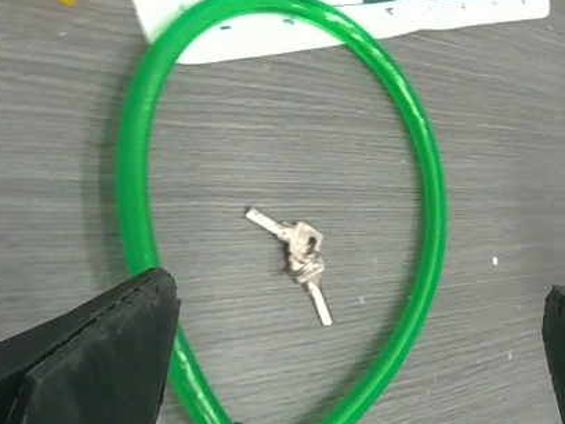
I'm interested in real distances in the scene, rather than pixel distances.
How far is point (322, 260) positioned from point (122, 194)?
0.107 metres

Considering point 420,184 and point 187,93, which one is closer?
point 187,93

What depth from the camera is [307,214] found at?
0.303 m

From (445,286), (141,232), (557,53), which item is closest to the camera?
(141,232)

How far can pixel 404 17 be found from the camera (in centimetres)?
35.6

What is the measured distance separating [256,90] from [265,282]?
0.305ft

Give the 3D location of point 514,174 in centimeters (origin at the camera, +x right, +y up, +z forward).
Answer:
(16.1, 2.6, 39.6)

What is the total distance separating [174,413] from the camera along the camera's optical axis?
25.4cm

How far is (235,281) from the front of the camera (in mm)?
277

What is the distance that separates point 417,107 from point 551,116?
157 millimetres

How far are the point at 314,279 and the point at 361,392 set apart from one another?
6.0cm

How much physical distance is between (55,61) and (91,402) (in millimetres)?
181

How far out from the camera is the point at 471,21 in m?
0.392

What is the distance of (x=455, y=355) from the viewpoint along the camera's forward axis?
0.342m

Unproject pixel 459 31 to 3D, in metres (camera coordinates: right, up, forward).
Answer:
(0.117, 0.120, 0.385)

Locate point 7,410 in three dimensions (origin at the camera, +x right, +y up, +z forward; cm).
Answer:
(-3.5, -2.6, 8.3)

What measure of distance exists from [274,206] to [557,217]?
9.51 inches

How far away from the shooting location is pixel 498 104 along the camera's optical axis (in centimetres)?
39.8

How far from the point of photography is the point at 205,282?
0.269 metres

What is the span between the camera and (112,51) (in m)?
0.263

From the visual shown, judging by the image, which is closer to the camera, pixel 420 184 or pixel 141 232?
pixel 141 232

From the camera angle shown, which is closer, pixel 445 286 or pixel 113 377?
pixel 113 377

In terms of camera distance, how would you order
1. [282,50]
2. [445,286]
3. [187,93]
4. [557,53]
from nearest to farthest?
[187,93]
[282,50]
[445,286]
[557,53]
